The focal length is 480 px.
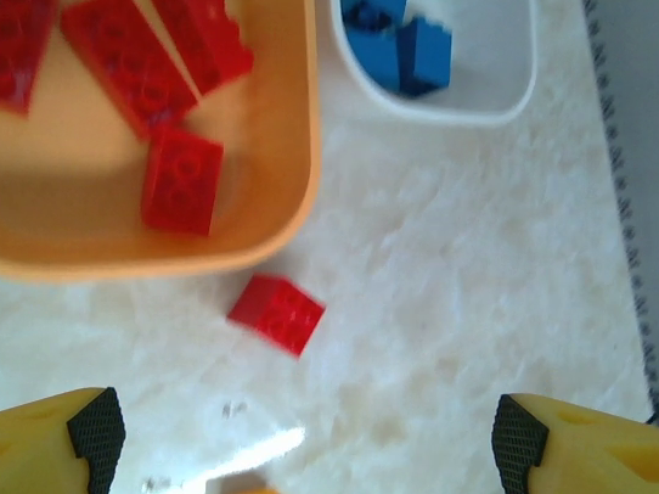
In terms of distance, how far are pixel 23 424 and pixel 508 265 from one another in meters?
0.385

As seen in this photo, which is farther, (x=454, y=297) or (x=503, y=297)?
(x=503, y=297)

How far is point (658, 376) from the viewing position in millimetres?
592

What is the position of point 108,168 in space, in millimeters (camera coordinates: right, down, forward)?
(-109, -39, 230)

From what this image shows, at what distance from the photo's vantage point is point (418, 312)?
1.139 ft

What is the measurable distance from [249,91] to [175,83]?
47mm

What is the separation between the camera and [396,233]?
13.29 inches

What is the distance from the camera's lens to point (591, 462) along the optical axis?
0.067 m

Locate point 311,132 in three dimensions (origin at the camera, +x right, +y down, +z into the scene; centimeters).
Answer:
(-0.8, -5.4, 22.4)

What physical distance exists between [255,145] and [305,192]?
2.34 inches

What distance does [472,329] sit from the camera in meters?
0.378

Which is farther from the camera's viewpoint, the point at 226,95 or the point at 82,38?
the point at 226,95

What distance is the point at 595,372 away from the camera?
1.540 ft

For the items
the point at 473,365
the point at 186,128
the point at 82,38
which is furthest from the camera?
the point at 473,365

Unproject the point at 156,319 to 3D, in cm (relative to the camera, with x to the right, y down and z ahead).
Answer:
(-9.1, 3.8, 24.7)

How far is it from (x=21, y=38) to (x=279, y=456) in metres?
0.254

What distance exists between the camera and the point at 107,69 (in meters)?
0.214

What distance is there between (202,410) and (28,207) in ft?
0.449

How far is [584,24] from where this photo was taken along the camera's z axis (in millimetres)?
471

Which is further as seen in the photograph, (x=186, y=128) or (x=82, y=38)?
(x=186, y=128)

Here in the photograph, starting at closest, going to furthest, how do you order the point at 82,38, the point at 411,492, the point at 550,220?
the point at 82,38 → the point at 411,492 → the point at 550,220

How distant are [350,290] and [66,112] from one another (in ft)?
0.632

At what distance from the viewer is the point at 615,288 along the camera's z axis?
1.617 feet
